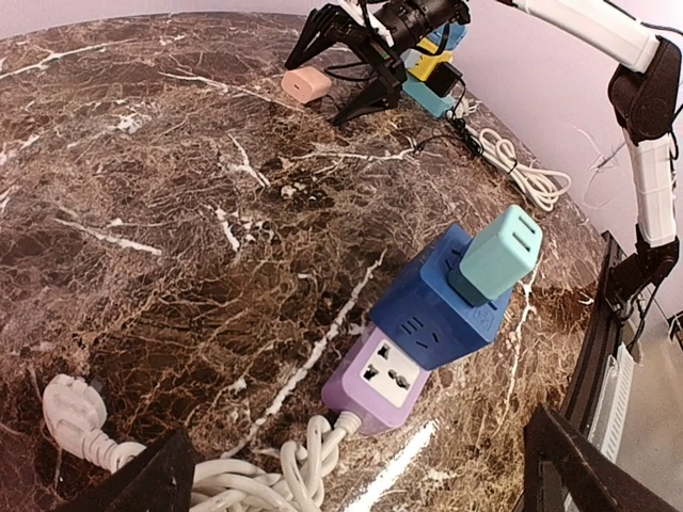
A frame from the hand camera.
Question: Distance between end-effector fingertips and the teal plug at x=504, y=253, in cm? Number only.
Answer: 11.8

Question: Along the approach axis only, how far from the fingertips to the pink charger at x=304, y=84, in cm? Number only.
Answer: 36.6

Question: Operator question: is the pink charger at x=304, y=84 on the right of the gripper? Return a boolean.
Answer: false

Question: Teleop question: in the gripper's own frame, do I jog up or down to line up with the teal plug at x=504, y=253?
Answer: up

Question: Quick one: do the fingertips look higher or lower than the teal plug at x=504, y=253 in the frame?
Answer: lower

